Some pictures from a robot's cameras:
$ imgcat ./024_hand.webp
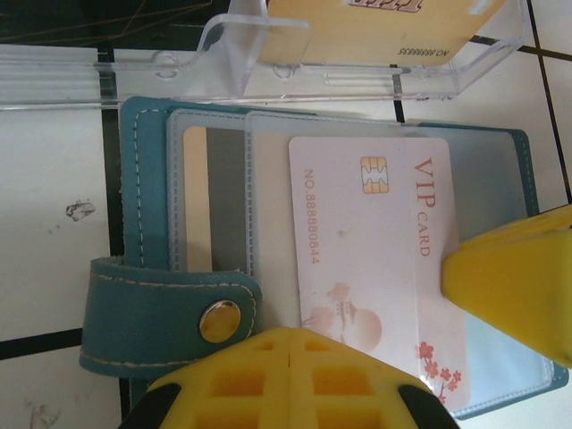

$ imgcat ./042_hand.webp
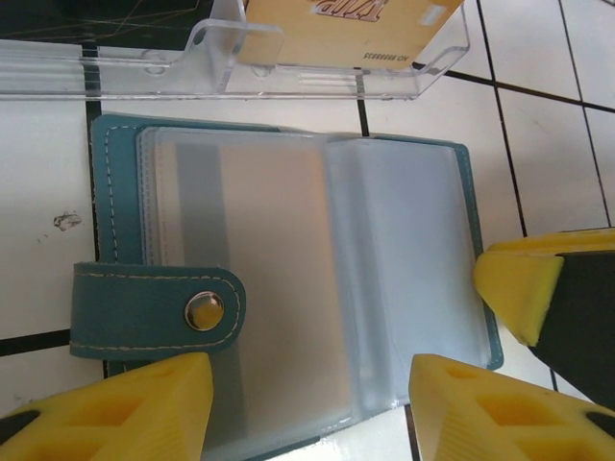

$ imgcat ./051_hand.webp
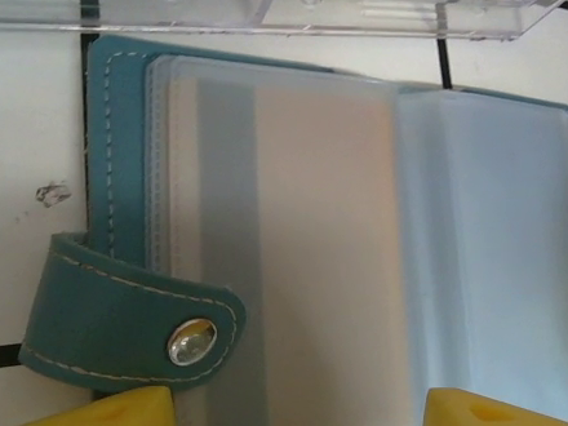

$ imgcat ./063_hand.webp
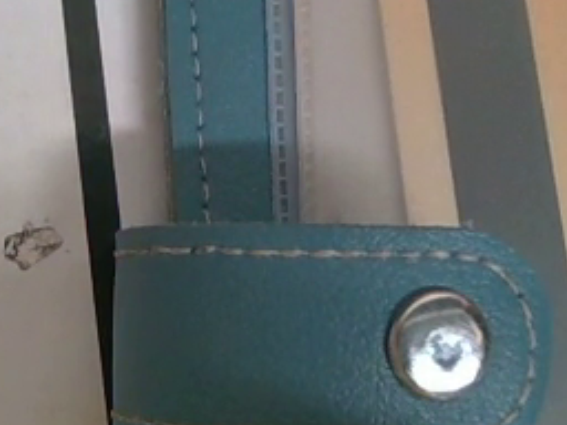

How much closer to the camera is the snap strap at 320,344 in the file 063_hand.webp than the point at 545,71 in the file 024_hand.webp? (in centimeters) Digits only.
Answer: 10.2
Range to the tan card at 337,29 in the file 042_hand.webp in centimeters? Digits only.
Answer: 13.4
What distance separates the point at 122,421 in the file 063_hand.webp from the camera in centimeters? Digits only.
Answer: 7.9
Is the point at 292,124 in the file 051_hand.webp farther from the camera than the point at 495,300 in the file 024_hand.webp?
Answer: yes
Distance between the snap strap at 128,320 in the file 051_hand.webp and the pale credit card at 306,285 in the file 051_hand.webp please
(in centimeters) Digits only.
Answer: 4.2
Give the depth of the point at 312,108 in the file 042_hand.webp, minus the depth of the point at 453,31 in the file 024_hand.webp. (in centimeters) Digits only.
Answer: 2.2
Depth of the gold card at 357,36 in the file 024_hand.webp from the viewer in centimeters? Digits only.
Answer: 11.3
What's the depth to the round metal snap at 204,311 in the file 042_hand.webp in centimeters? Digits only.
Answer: 9.3
